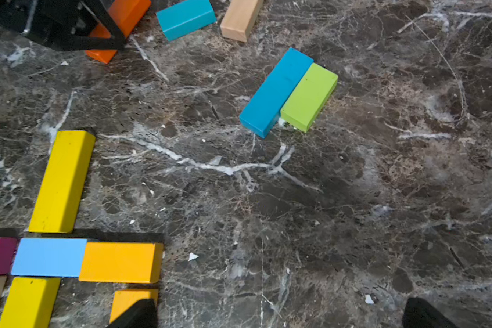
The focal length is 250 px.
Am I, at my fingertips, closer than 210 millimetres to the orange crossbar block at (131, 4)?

no

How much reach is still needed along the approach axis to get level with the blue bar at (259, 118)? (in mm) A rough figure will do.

167

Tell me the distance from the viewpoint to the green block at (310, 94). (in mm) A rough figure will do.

240

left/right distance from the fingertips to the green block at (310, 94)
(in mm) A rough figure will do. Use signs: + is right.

+31

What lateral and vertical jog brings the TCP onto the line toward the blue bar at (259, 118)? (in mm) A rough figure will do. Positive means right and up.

(-18, +23)

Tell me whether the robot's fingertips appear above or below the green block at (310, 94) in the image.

below

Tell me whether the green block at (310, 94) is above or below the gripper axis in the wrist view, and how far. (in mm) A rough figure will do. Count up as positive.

+41

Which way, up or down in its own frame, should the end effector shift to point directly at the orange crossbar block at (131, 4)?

up

